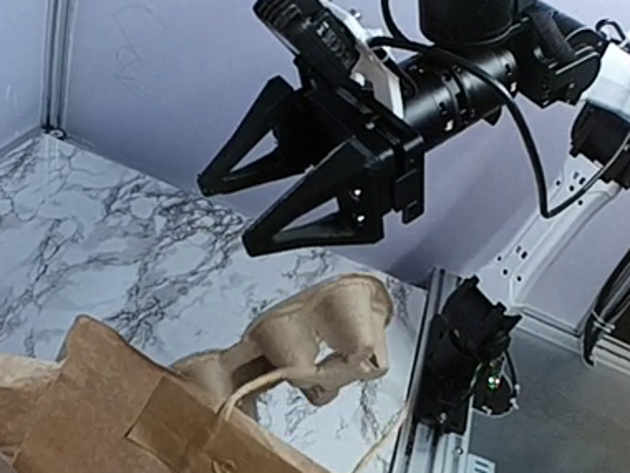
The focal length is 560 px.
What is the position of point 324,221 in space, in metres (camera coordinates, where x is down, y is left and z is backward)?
(-0.008, -0.005, -0.318)

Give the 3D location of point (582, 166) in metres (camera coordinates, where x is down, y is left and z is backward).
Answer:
(-0.074, -0.286, -0.551)

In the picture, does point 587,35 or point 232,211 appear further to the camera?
point 232,211

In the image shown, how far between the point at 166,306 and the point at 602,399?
2.158ft

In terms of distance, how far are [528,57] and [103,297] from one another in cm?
54.5

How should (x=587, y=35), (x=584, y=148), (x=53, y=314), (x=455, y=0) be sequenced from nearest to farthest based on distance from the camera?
(x=455, y=0), (x=587, y=35), (x=584, y=148), (x=53, y=314)

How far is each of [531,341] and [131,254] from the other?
2.008 feet

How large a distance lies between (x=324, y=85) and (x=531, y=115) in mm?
525

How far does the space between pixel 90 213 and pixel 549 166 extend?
0.67 meters

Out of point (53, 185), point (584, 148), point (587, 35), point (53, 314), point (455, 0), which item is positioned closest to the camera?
point (455, 0)

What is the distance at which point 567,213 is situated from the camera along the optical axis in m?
0.56

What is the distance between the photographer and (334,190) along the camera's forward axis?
28.4cm

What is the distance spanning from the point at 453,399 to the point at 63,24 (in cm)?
83.6

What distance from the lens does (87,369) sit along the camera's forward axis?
23.7 cm

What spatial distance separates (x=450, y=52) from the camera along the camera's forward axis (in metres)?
0.31

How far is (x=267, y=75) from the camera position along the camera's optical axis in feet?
2.65

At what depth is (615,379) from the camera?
81.2cm

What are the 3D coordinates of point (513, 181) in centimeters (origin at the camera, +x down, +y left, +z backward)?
(-8.1, -29.2, -79.0)

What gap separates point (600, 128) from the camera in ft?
1.72

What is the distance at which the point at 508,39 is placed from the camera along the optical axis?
12.41 inches

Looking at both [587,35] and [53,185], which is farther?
[53,185]

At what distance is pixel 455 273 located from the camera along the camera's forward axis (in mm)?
896

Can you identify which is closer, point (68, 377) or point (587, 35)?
point (68, 377)
